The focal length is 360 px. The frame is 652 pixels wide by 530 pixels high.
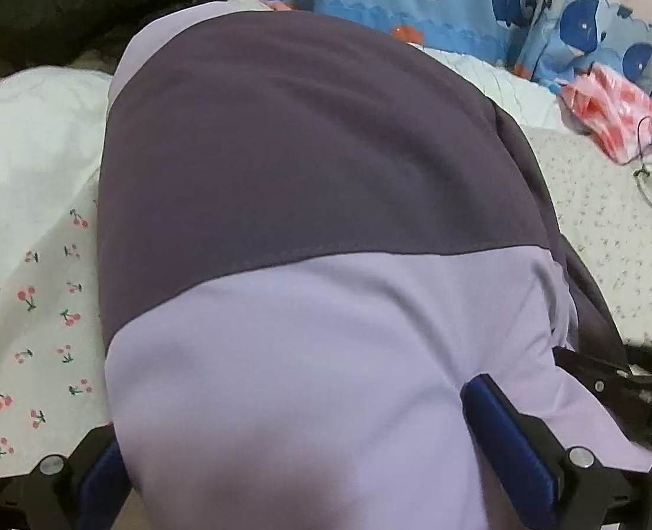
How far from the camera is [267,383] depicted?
75 millimetres

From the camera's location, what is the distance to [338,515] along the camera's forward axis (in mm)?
63

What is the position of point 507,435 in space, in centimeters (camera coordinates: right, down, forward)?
(4.7, 4.3, 7.7)

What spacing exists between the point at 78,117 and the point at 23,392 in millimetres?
326

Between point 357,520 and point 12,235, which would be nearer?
point 357,520

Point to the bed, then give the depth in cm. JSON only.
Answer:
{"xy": [17, 302], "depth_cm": 17.6}

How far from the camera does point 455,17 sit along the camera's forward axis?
0.897m

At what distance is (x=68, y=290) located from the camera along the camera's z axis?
209 mm

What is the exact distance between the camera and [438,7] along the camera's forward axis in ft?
2.874

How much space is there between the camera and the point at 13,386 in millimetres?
147

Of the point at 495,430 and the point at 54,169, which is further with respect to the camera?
the point at 54,169

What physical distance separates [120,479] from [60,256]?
0.717ft

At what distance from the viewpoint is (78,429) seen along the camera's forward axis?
0.146 m

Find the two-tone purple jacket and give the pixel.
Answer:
(311,255)

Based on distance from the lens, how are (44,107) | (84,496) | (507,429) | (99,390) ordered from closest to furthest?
1. (84,496)
2. (507,429)
3. (99,390)
4. (44,107)

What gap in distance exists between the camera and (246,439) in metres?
0.070

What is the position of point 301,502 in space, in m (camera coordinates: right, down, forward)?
(-0.005, 0.050, 0.064)

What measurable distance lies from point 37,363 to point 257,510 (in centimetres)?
19.1
